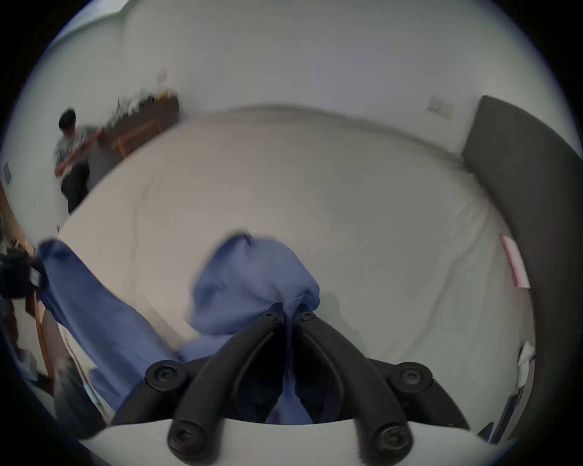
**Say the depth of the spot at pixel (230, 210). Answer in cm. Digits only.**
33.5

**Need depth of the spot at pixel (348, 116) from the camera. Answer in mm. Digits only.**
861

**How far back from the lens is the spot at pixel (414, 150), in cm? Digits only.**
60.1

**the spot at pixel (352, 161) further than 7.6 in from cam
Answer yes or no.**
Yes

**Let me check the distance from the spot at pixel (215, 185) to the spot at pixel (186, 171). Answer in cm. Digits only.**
17.5

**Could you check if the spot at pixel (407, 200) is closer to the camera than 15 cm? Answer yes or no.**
No

